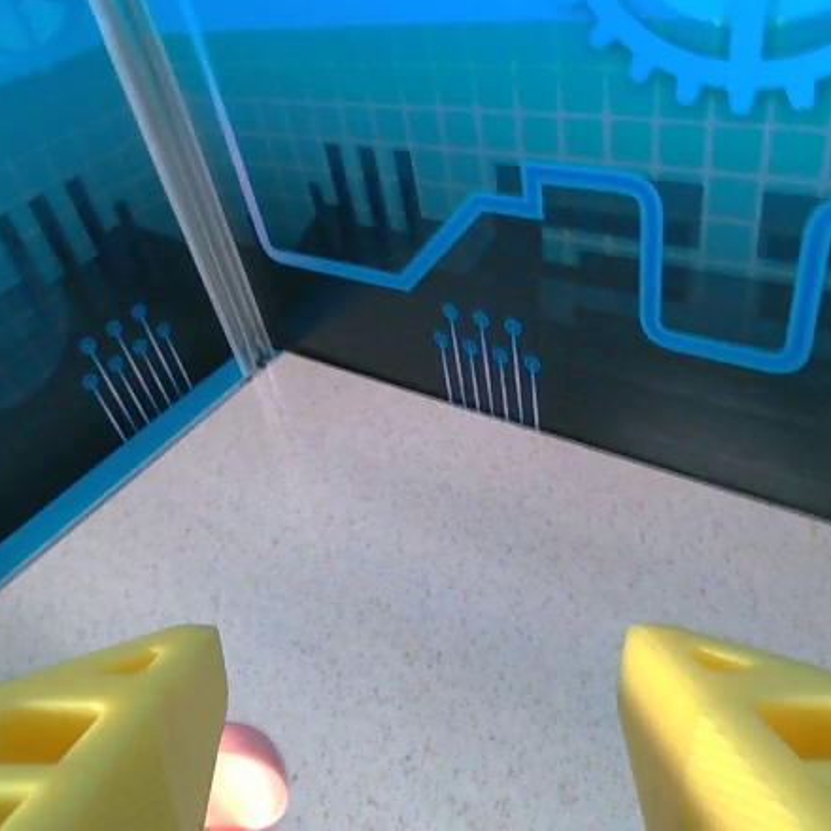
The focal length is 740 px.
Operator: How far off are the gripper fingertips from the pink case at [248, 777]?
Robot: 81 mm
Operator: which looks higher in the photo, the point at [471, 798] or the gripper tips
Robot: the gripper tips
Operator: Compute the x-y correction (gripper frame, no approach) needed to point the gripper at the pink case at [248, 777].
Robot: left: 34 mm / down: 67 mm
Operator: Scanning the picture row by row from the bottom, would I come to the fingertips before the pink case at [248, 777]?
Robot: no
